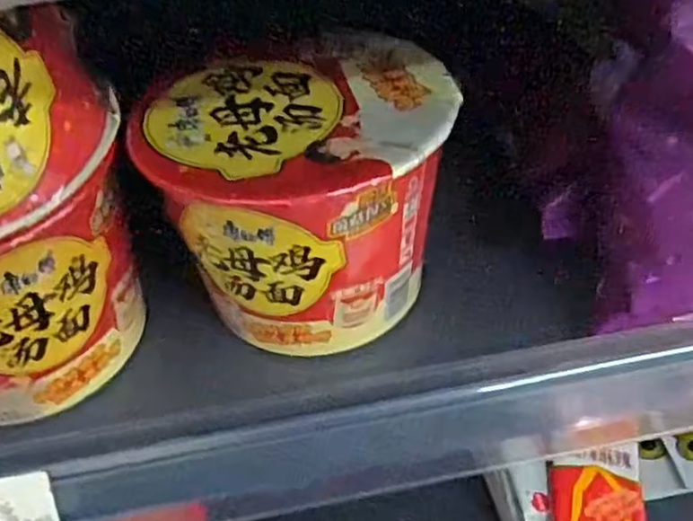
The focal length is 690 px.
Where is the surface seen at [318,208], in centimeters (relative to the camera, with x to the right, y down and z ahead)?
(-1.0, -1.8, 24.1)

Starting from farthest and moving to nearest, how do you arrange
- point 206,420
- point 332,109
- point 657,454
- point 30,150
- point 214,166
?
point 657,454 → point 206,420 → point 332,109 → point 214,166 → point 30,150

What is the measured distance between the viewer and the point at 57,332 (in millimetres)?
273

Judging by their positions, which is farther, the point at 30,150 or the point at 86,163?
the point at 86,163

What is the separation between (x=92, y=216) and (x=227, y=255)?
53 mm

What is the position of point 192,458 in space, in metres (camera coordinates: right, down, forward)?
(-0.069, 0.088, 0.308)

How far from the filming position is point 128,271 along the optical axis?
30.7cm

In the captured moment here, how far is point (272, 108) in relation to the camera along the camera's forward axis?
0.284 m

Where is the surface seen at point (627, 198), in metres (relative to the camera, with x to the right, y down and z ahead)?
(0.123, -0.027, 0.302)

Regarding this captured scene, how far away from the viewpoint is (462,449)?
13.24 inches

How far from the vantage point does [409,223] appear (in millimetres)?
280

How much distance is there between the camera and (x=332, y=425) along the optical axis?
32.6 centimetres

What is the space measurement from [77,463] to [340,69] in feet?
0.669

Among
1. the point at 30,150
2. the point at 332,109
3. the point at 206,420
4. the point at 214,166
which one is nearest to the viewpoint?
the point at 30,150

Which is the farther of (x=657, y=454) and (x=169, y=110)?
(x=657, y=454)

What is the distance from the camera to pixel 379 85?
0.953 ft

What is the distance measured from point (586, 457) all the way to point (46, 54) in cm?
46.5

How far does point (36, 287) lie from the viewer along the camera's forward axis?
254 millimetres

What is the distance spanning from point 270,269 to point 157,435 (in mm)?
99

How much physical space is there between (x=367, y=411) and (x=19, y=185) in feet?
0.596

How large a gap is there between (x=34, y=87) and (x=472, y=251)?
204 mm

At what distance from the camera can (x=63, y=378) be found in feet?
0.958

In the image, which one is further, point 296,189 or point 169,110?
point 169,110
